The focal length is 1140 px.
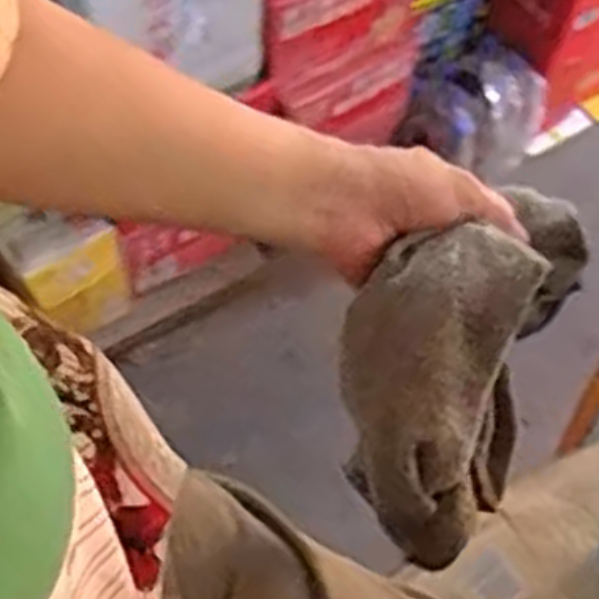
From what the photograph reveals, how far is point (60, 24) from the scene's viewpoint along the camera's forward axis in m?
0.444

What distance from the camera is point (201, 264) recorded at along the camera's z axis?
6.830ft

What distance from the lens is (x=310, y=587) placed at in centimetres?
64.1

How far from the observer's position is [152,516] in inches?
17.88

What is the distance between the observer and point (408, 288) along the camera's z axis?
543 millimetres

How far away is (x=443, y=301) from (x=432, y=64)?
1.623 m

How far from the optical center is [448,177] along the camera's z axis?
1.861ft

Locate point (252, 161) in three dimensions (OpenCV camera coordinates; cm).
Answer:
(-2.1, -6.2, 51.3)

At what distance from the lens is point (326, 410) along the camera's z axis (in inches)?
82.63

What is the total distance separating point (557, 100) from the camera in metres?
2.212

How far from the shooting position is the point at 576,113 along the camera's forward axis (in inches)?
92.22

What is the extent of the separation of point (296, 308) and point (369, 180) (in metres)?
1.524

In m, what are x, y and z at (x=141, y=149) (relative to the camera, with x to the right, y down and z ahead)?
(-0.063, -0.060, 0.458)

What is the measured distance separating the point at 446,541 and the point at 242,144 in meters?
0.230

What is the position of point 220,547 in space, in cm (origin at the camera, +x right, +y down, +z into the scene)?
(-4.2, 13.3, 61.0)

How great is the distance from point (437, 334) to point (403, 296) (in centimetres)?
2.4
